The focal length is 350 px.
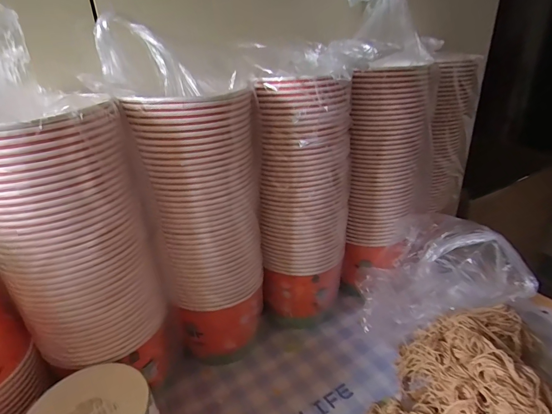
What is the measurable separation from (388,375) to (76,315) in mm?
454

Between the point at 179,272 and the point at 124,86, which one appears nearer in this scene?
the point at 124,86

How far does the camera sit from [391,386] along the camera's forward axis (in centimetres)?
53.5

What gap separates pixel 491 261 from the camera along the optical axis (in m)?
0.589

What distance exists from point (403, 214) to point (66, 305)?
51.9cm

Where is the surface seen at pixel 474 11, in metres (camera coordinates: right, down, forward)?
(0.535, -0.527, 0.946)

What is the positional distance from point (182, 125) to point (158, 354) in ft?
1.064

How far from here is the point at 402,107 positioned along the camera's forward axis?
1.756 feet

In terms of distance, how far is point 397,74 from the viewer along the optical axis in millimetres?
518

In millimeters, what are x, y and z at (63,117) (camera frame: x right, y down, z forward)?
(-195, -83, 324)

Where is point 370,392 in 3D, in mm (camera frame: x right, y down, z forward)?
(142, 279, 527)

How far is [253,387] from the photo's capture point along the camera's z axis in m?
0.542

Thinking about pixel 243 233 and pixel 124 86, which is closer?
pixel 124 86

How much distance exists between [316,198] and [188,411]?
36.2 cm

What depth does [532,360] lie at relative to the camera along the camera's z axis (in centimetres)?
55.3

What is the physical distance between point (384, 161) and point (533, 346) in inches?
14.82

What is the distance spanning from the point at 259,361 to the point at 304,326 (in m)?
0.105

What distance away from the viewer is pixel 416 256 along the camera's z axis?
62.4cm

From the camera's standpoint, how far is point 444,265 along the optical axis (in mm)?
630

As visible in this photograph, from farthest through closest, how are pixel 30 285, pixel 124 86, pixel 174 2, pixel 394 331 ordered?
pixel 174 2 > pixel 394 331 > pixel 124 86 > pixel 30 285

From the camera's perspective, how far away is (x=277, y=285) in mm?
601

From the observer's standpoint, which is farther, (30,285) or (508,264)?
(508,264)

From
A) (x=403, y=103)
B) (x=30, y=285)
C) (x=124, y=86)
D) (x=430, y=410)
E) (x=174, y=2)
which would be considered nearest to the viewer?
(x=30, y=285)
